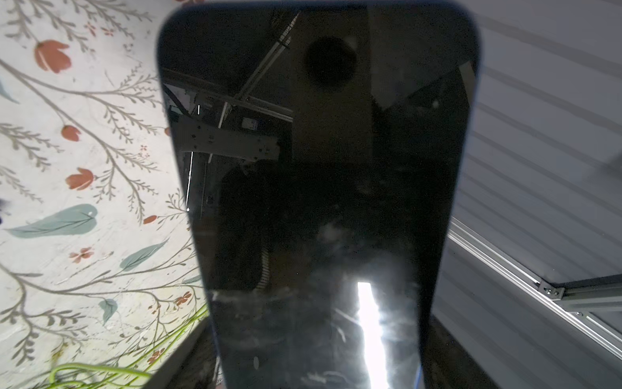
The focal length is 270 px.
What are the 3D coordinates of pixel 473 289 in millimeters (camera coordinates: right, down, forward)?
(384, 208, 635)

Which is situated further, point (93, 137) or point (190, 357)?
point (93, 137)

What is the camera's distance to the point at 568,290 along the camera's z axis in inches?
21.45

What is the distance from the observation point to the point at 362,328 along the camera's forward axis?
0.08m

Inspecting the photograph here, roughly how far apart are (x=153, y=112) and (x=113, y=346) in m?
0.19

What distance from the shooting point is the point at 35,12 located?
0.09 metres

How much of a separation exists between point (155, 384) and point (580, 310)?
0.76 metres

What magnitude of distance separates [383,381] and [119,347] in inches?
9.34

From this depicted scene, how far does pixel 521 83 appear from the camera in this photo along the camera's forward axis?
32.2cm

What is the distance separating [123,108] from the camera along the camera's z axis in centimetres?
12.7

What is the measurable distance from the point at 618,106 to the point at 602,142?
0.05 meters

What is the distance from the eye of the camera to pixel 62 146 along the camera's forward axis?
0.387 ft

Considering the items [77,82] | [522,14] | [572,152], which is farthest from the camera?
[572,152]

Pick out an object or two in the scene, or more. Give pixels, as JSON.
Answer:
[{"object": "phone", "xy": [318, 187]}]

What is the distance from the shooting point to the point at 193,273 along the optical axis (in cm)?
25.4

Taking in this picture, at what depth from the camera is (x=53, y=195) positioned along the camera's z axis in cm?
12.7

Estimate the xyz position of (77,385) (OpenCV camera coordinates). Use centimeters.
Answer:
(-18.0, 13.7, 21.7)
